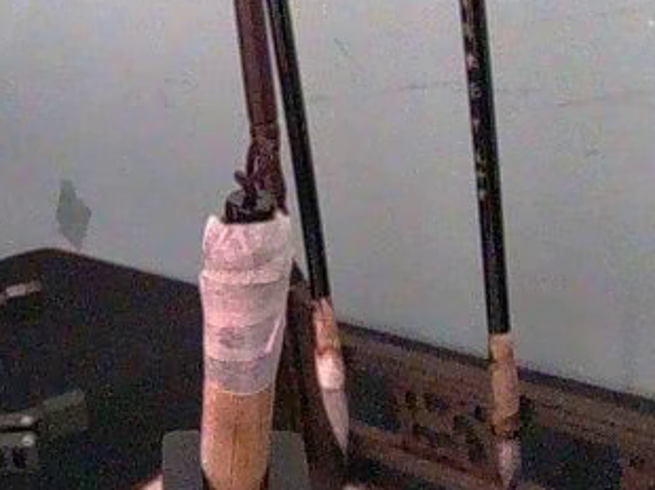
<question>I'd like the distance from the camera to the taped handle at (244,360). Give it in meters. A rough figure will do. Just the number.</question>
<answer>0.13</answer>
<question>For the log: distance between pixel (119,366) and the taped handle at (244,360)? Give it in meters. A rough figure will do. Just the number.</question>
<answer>0.50</answer>
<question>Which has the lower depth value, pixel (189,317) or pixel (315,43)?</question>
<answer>pixel (315,43)</answer>
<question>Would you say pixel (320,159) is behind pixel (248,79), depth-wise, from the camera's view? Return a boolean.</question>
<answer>True</answer>
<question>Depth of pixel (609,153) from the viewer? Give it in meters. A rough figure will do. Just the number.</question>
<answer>0.46</answer>
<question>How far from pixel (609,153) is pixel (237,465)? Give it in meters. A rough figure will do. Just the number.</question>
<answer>0.37</answer>
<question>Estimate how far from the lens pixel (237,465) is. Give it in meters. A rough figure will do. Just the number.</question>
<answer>0.14</answer>
